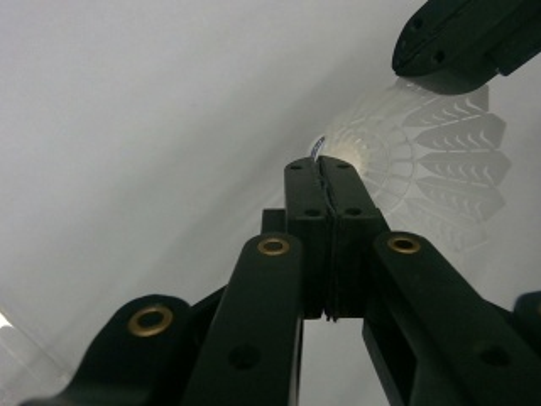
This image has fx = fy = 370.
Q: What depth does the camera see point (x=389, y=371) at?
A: about 6.9 centimeters
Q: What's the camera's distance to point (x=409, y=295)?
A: about 6.0 centimeters
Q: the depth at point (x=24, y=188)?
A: about 18.2 centimeters
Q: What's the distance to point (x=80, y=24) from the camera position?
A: about 21.8 centimeters
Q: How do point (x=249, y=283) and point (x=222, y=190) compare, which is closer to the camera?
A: point (x=249, y=283)
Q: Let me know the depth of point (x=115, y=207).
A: about 18.3 centimeters
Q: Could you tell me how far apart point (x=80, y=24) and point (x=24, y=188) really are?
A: about 10.3 centimeters
